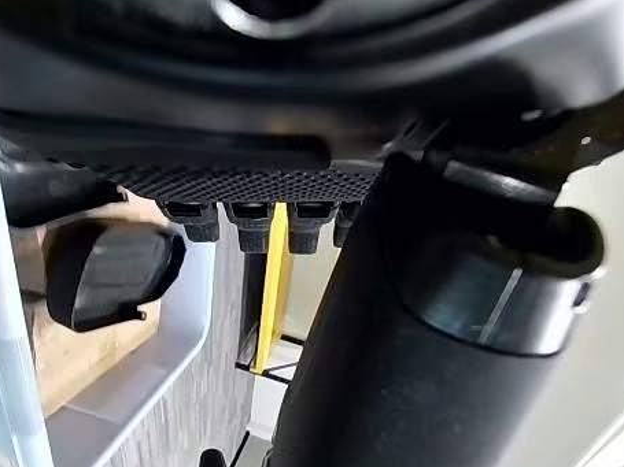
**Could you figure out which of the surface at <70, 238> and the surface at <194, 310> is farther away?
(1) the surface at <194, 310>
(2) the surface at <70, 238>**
(1)

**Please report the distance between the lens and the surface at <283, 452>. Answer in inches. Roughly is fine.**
3 inches

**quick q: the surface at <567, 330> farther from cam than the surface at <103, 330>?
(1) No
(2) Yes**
(1)

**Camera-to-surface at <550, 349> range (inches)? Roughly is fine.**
2 inches

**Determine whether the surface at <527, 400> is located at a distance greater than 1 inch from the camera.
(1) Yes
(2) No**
(1)

